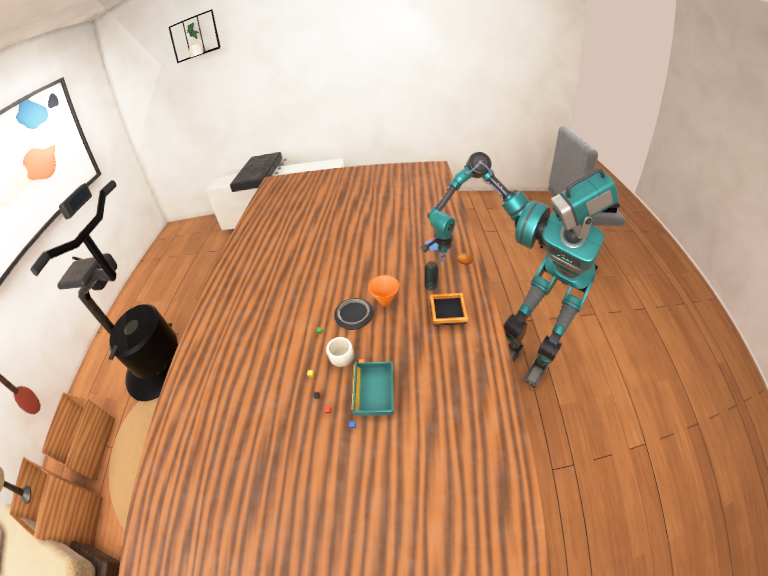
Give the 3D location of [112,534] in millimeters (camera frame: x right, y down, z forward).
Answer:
(-1648, 1497, 1096)

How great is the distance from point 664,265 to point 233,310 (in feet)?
11.274

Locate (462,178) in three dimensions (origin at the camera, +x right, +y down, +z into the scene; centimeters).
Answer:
(30.0, -41.9, 118.9)

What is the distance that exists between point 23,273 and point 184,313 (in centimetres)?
150.0

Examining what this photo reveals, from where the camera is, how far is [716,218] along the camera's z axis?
1922 millimetres

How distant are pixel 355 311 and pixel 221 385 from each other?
0.568 metres

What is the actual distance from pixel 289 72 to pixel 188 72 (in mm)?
1017

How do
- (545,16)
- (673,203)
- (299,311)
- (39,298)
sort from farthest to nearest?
(673,203), (545,16), (39,298), (299,311)

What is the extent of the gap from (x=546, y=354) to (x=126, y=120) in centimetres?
424.2

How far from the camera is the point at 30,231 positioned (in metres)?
1.445

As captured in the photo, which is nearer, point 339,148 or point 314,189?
point 314,189

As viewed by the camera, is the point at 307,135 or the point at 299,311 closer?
the point at 299,311

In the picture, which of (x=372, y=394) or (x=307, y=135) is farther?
(x=307, y=135)

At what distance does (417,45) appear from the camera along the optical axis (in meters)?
2.221

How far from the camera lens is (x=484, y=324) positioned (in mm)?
1146

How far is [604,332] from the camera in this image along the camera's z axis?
1915 millimetres

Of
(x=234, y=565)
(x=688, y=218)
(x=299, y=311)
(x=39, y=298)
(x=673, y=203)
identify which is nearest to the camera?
(x=234, y=565)

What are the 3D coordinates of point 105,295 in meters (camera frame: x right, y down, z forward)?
(-2.710, 0.073, 2.402)

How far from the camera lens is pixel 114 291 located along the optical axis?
2533mm

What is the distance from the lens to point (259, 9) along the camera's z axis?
1.910 meters

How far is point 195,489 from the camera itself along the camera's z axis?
0.769 metres

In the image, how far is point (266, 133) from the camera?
277.7 cm

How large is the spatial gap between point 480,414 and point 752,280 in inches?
116.63
